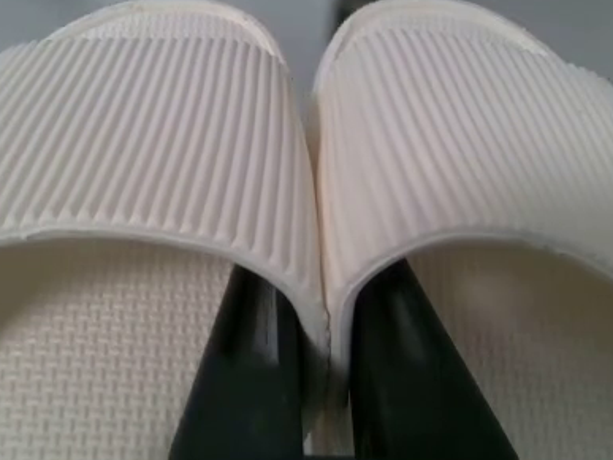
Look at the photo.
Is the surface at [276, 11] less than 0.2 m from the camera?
No.
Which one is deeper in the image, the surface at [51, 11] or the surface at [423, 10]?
The surface at [51, 11].
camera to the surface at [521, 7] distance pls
~0.501 m.
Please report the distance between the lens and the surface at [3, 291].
~0.117 m.
